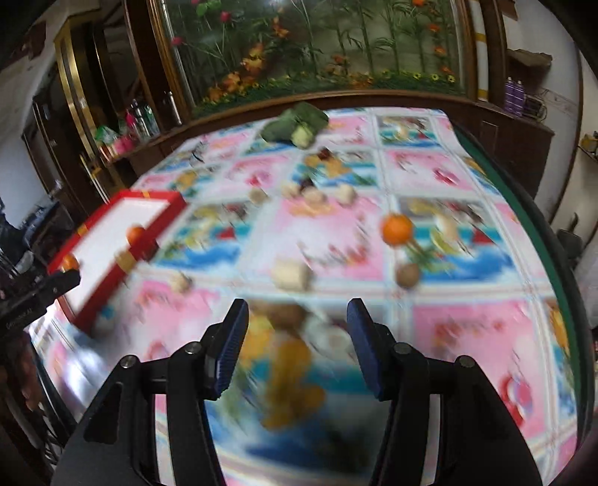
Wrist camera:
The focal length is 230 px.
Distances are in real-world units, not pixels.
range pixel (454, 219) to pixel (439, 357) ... 6in
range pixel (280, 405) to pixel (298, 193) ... 9in
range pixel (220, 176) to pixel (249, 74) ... 42in
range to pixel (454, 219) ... 8in
